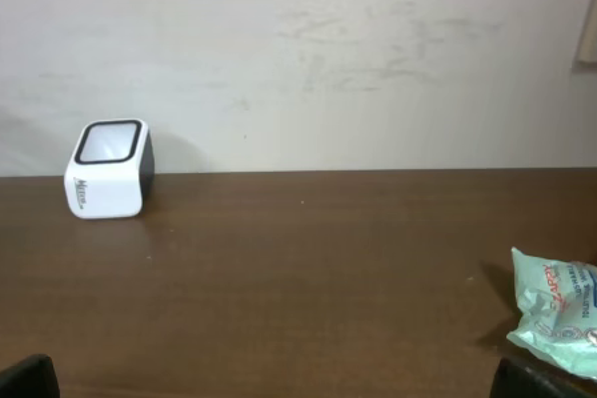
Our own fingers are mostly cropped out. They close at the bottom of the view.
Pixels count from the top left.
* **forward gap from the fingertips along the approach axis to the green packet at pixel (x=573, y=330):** 16.0cm
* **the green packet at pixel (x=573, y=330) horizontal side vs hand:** right
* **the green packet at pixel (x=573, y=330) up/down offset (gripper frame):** down 11.5cm
